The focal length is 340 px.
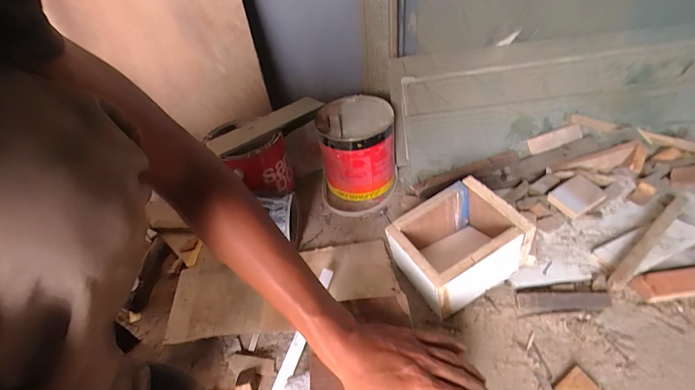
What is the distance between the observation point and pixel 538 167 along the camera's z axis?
678 millimetres

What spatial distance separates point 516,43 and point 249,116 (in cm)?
57.4

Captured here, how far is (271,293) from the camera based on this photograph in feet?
1.115

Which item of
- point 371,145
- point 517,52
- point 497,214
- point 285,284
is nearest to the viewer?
point 285,284

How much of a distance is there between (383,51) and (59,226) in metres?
0.692

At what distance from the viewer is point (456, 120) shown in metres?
0.698

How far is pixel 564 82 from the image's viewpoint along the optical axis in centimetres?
69.8

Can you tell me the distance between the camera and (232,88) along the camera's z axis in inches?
27.63

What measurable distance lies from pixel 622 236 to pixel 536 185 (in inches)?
6.13

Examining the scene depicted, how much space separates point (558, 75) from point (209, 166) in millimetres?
708

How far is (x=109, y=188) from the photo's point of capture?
18.4 centimetres

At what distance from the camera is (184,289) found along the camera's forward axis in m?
0.540

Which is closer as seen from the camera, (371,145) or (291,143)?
(371,145)

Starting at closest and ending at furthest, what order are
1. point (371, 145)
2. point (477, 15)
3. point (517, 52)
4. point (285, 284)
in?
point (285, 284)
point (371, 145)
point (517, 52)
point (477, 15)

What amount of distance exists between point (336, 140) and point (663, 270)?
53.8cm

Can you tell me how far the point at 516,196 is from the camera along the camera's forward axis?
2.131 ft

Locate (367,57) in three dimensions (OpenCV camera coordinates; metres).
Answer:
(0.043, -0.299, 0.746)

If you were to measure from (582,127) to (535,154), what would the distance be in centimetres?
10.7

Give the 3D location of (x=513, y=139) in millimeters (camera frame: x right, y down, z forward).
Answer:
(338, -112, 697)

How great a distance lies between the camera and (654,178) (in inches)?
25.32

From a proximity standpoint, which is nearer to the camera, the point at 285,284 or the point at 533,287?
the point at 285,284

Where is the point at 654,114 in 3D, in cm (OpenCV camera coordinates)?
(63.7, -16.8, 71.1)

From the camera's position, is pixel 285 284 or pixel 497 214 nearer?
pixel 285 284
